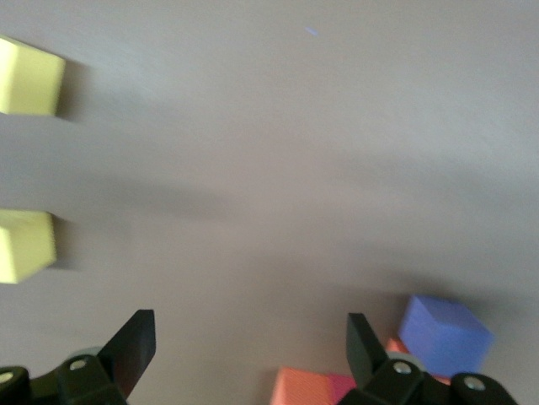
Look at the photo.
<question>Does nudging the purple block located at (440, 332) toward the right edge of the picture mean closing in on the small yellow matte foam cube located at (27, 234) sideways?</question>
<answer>no</answer>
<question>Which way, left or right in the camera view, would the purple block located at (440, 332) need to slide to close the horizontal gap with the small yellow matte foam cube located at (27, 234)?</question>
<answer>left</answer>
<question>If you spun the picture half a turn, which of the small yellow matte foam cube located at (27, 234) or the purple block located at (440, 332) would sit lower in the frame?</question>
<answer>the small yellow matte foam cube</answer>
